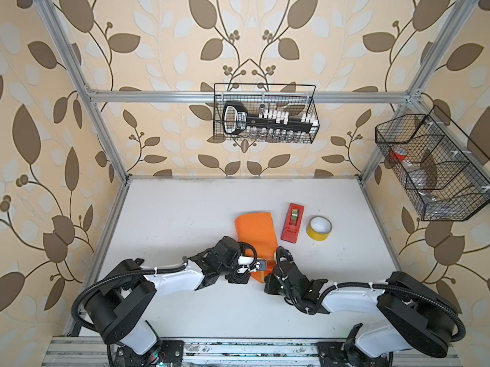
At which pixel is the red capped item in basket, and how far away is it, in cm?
(397, 152), 89.1 cm
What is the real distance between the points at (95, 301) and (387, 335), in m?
0.597
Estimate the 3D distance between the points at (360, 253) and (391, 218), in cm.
25.4
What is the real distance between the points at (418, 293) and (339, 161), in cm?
81.3
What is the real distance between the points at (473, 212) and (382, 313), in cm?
45.0
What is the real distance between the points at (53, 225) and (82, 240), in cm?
17.0
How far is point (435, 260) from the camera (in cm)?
84.2
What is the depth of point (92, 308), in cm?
45.5
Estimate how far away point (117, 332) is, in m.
0.444
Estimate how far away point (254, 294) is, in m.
0.892
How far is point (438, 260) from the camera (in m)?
0.833
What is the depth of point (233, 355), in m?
0.767
